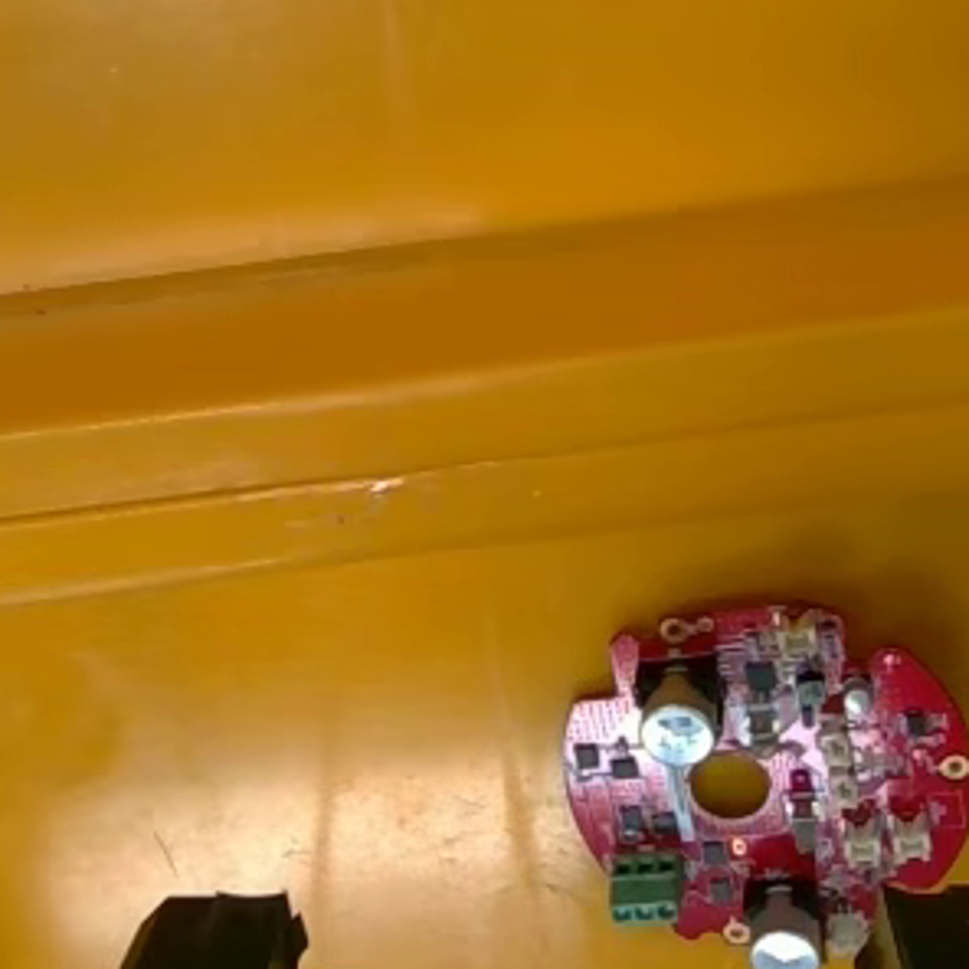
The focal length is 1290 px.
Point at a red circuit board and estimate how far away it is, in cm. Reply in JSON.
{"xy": [856, 774], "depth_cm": 28.3}
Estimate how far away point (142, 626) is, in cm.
28.0
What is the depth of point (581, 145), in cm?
25.0
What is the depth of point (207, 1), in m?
0.240
